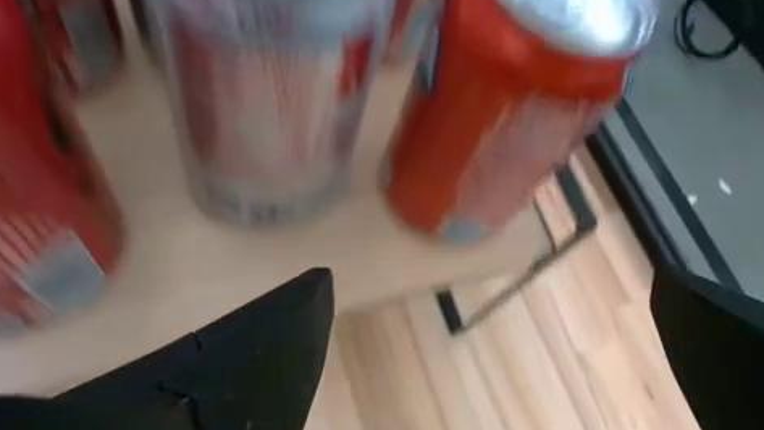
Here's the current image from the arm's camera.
Query: Distance from the jaw tips to the silver can at [262, 49] along the approach axis?
Result: Around 0.033 m.
Query: how much do we translate the arm in the plane normal to the approach direction to target the red can at [519, 81]
Result: Right 0.009 m, up 0.034 m.
Query: The silver can at [262, 49] — left of the gripper or not?
Result: Yes.
Query: Which vertical way does the arm shift, in its camera's picture, to aim straight at the silver can at [262, 49]?
Result: Up.
